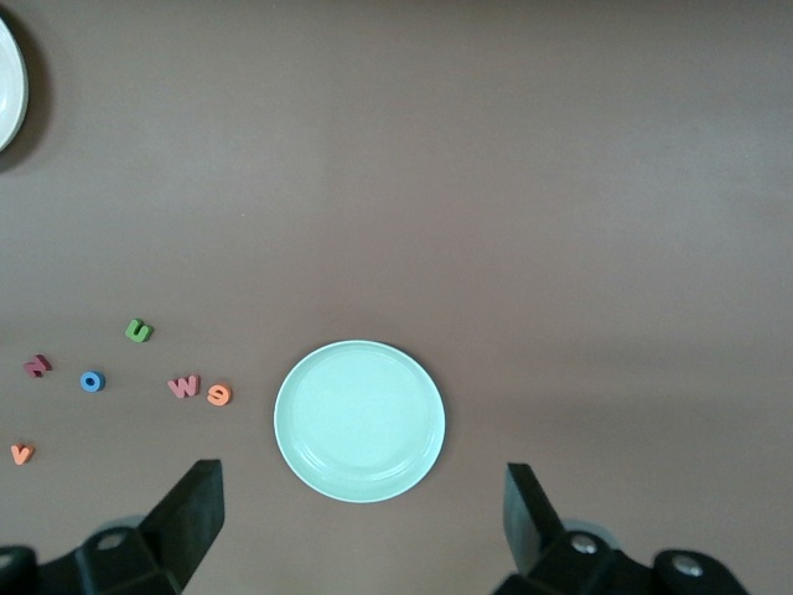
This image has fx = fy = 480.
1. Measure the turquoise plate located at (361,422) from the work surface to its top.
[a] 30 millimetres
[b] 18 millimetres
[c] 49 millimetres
b
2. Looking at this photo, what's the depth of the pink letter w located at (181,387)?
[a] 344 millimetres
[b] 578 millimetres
b
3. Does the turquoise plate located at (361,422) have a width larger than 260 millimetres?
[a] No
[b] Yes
a
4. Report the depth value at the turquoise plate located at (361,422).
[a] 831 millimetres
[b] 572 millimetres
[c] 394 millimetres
b
